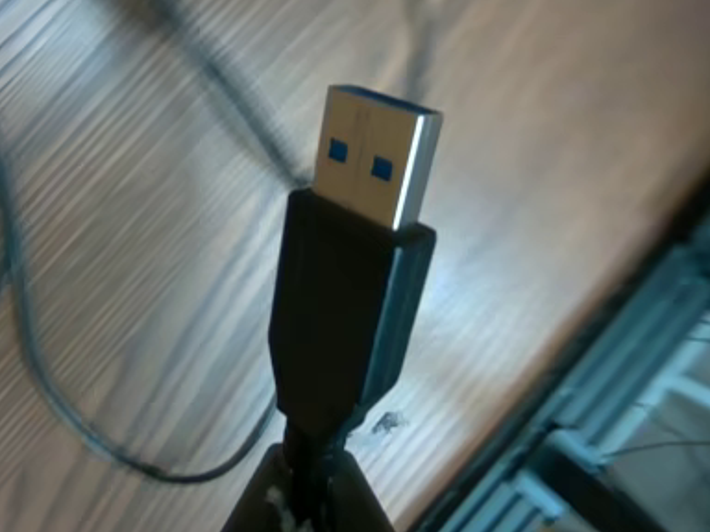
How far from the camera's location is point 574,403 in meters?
0.360

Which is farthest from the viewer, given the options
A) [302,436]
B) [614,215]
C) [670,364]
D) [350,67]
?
[670,364]

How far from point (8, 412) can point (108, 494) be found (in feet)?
0.208

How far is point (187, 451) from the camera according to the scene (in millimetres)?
295

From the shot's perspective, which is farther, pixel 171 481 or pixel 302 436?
pixel 171 481

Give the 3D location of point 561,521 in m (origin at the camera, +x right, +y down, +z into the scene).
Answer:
(0.120, 0.150, 0.359)

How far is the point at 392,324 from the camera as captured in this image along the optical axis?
0.077 meters

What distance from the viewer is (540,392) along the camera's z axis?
36.4 centimetres

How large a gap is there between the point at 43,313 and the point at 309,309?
21.7cm

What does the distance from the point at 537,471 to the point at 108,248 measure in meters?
0.266

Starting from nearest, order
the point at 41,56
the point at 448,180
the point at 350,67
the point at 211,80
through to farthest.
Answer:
the point at 41,56, the point at 211,80, the point at 350,67, the point at 448,180

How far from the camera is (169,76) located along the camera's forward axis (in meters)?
0.247

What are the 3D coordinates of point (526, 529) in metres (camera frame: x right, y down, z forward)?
(0.101, 0.157, 0.362)

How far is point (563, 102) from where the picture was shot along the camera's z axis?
1.068ft

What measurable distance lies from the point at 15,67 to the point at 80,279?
0.089 metres

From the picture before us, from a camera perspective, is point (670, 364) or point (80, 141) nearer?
point (80, 141)

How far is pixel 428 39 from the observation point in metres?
0.287

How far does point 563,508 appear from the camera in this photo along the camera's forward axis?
0.353m

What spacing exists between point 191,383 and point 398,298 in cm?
23.2

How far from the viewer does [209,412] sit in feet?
0.964

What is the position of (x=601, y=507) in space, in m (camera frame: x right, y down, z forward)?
(0.134, 0.132, 0.334)

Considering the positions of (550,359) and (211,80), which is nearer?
(211,80)

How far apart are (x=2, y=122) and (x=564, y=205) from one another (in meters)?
0.282
